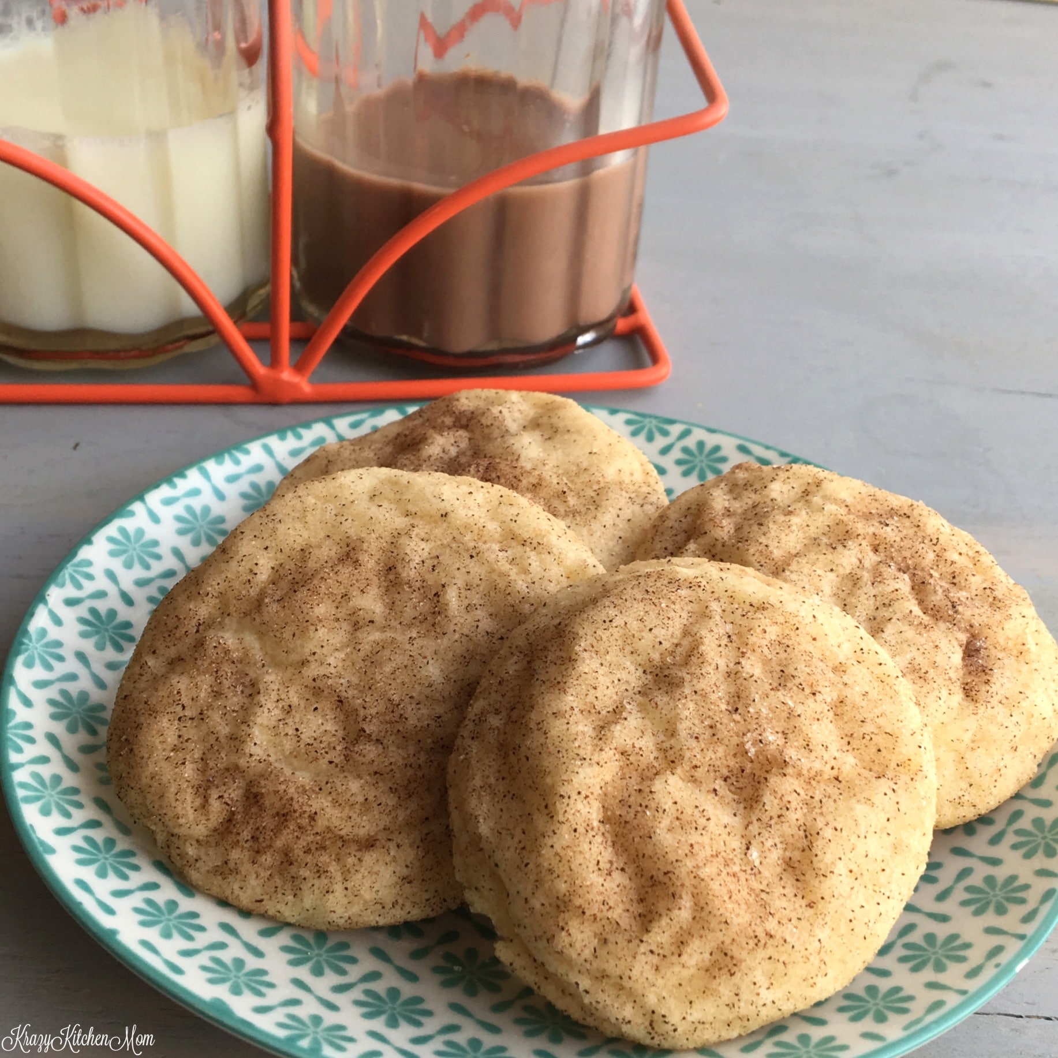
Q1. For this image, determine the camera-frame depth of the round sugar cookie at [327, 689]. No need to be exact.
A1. 30 cm.

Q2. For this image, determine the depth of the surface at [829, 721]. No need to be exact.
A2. 28 cm.

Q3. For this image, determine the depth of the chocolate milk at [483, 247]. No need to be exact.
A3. 40 cm.

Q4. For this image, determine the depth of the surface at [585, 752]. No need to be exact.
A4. 28 cm.

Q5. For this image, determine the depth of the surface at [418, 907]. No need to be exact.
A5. 29 cm.

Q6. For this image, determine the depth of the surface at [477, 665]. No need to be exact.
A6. 30 cm.

